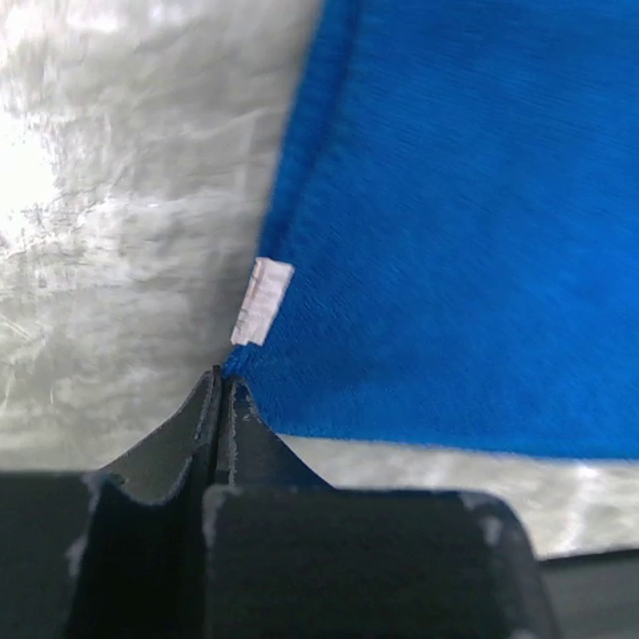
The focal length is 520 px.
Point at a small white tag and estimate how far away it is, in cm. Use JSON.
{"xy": [270, 276], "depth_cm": 14.3}
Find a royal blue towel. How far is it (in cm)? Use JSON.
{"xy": [471, 218], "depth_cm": 15.1}
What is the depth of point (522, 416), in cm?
19.0
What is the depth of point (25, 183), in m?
0.118
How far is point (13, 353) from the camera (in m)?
0.140
